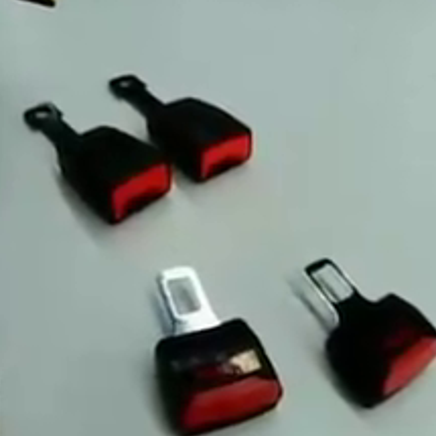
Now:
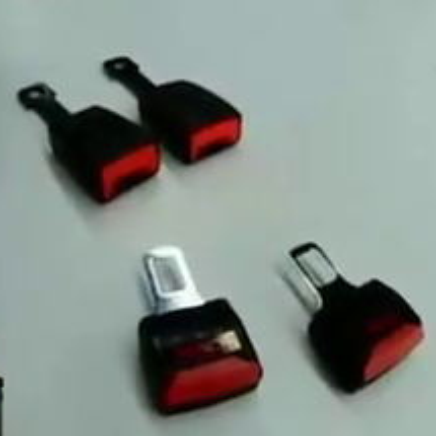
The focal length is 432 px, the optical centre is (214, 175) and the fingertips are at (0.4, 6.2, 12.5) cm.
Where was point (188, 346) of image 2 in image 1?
[206, 368]
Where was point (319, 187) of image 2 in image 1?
[329, 202]
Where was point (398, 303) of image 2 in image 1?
[415, 317]
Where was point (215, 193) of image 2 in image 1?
[227, 211]
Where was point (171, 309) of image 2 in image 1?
[188, 331]
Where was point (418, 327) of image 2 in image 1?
out of view
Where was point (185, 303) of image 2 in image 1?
[201, 324]
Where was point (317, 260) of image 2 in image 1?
[332, 276]
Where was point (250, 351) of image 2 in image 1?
[269, 370]
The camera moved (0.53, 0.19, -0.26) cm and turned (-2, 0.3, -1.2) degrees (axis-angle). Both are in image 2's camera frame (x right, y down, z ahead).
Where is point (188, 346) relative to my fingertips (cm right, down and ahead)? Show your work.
In image 1: (206, 368)
Lens distortion: too large to triangulate
Depth by eye: about 18.4 cm
Right of the camera: about -1.2 cm
Down from the camera: about 7.7 cm
Offset = (right, down, depth) - fingertips = (-1.2, 7.7, 18.4) - (0.4, 6.2, 12.5) = (-1.6, 1.5, 5.9) cm
If I closed now, would that point be between the fingertips? no
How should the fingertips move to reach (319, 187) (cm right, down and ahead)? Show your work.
In image 1: (329, 202)
Lens distortion: small
Corrected for the turn = (329, 202) rotated by (2, -0.3, 1.2) degrees = (326, 189)
Disparity in x = 326 - 319 = 7 px, too small to triangulate
Depth by eye: about 31.3 cm
Right of the camera: about 7.8 cm
Down from the camera: about 0.9 cm
Offset = (right, down, depth) - fingertips = (7.8, 0.9, 31.3) - (0.4, 6.2, 12.5) = (7.4, -5.3, 18.8) cm
If I closed now, would that point be between the fingertips? no
